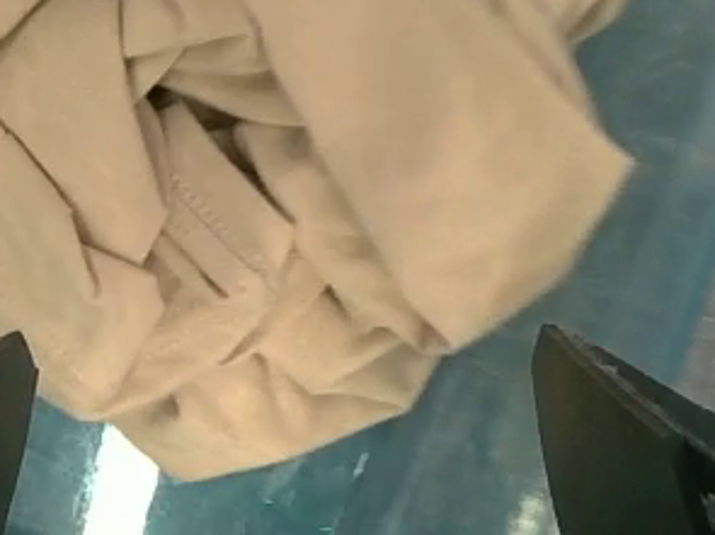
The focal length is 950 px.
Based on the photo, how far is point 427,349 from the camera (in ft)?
0.827

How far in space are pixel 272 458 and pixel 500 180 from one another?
0.112 meters

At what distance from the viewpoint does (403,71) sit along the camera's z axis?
219 mm

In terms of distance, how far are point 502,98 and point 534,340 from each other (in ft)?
0.321

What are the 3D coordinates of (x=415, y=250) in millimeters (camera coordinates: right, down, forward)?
(14, -4, 232)

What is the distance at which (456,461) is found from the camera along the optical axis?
0.298 metres

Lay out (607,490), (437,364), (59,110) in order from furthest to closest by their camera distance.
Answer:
1. (437,364)
2. (59,110)
3. (607,490)

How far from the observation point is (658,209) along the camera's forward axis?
297 mm

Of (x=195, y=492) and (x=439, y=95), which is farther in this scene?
(x=195, y=492)

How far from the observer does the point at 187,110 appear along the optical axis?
0.241 meters

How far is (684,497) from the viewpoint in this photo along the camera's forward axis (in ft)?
0.312

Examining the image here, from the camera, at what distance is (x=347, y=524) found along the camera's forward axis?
0.975ft

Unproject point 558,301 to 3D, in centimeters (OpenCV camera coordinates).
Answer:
(6.1, 1.0, 29.7)

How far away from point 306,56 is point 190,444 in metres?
0.124

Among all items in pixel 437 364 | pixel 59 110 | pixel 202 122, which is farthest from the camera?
pixel 437 364

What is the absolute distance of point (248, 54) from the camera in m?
0.218

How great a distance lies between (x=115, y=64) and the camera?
0.704ft

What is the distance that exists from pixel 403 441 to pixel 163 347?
8.7cm

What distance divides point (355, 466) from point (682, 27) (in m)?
0.167

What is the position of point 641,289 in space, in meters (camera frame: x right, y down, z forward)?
(0.086, 0.007, 0.298)

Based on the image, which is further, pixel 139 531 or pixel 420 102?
pixel 139 531

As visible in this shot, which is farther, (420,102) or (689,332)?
(689,332)
